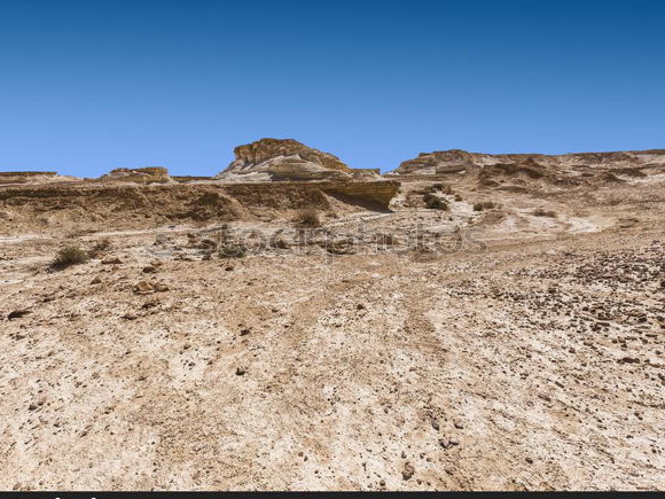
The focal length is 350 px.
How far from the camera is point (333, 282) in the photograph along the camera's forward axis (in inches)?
377

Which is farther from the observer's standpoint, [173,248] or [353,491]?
[173,248]

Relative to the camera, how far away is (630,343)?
223 inches

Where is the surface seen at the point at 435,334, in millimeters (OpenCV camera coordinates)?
(1797, 1495, 6375)

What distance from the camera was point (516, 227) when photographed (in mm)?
17183

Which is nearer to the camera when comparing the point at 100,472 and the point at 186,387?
the point at 100,472

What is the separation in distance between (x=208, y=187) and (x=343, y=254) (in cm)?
1188

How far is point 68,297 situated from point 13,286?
2.50 m

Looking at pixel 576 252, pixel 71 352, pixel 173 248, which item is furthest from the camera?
pixel 173 248

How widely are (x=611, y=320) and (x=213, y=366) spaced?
6775mm

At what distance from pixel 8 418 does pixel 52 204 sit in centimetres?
1948

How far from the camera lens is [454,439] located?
385cm

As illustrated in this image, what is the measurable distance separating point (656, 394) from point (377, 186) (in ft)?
63.6

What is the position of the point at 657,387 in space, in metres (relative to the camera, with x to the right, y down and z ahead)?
(4.02, 1.70, 4.63)

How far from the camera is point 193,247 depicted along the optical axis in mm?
13935

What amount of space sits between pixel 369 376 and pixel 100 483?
3260mm

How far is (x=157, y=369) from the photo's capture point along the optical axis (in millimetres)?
5200

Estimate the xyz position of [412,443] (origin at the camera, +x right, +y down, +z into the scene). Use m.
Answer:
(0.83, 2.04, 3.81)

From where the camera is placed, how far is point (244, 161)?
4590 cm

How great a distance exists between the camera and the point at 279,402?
14.7 feet

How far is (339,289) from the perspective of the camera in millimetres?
9016

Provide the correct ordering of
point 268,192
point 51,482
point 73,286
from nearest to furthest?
1. point 51,482
2. point 73,286
3. point 268,192

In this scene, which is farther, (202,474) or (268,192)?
(268,192)
